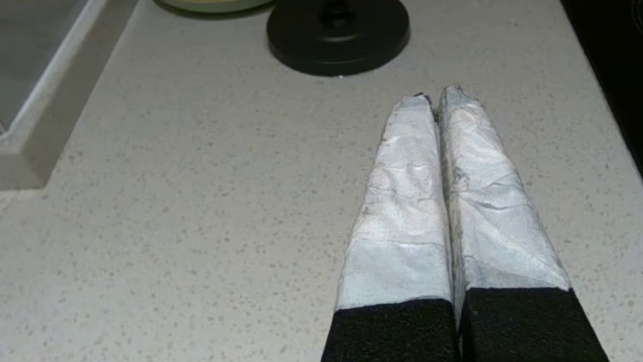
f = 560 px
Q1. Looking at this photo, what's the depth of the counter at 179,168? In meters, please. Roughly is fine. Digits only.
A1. 0.44

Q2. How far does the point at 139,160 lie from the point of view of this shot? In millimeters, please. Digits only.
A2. 454

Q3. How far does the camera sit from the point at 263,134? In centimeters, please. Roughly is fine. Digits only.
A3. 46

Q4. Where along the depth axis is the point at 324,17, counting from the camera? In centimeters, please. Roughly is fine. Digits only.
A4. 53

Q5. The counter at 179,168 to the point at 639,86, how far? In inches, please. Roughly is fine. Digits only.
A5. 15

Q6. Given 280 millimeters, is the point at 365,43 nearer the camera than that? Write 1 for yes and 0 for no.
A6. 0

